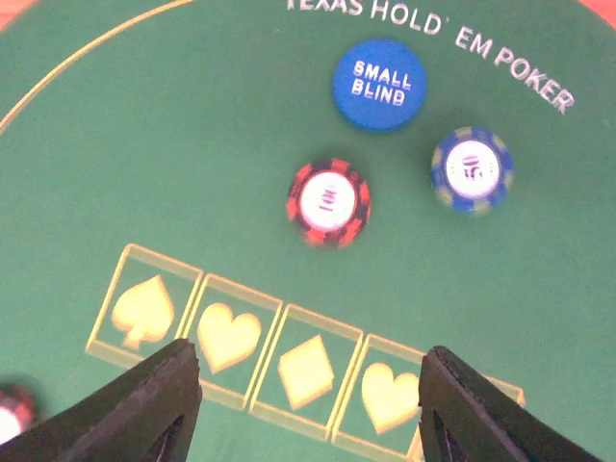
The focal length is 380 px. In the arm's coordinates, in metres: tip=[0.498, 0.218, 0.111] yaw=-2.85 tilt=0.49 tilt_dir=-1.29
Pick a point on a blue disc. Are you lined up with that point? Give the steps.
Blue disc: pixel (379, 76)
Spot straight below the gripper: (312, 302)
Gap right in the picture ≈ 0.034 m
Gap up in the picture ≈ 0.118 m
Picture right, in the arm's axes = (cos(yaw), sin(yaw)) = (cos(-2.85), sin(-2.85)) = (-0.958, -0.287)
Picture up, in the arm's axes = (-sin(yaw), cos(yaw)) = (0.287, -0.958)
Move = gap right × picture right + gap up × picture up = 0.034 × (-0.958, -0.287) + 0.118 × (0.287, -0.958) = (0.001, -0.123) m
Goal = tip + move = (0.498, 0.218) + (0.001, -0.123) = (0.499, 0.095) m
Distance to move = √(0.001² + (-0.123)²) = 0.123 m
Lined up (within 0.02 m)? 0.123 ≥ 0.02, so no
